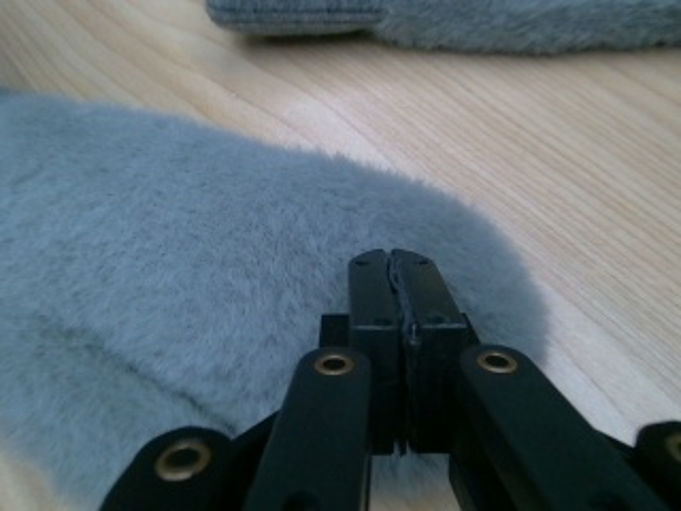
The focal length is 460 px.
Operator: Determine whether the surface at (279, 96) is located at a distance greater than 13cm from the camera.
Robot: yes
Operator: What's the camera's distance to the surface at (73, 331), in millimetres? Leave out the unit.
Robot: 108
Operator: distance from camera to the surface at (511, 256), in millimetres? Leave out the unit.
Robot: 132
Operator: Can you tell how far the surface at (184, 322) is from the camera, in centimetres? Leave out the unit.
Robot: 10.9
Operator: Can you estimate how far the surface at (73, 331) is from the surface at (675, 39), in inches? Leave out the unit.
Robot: 8.5
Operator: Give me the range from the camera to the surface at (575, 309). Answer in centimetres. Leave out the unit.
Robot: 13.1
